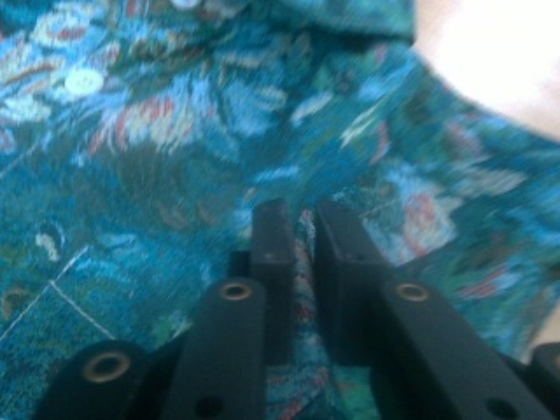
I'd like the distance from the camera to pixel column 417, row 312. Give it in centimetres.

6.3 cm.

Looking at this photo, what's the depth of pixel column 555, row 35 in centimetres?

Close to 18.1 cm.

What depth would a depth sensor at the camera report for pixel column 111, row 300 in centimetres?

It's about 10.0 cm away.

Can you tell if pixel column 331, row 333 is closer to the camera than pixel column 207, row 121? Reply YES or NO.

YES

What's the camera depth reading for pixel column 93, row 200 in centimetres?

Roughly 10.9 cm from the viewpoint.

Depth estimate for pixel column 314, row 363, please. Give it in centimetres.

Approximately 8.1 cm.

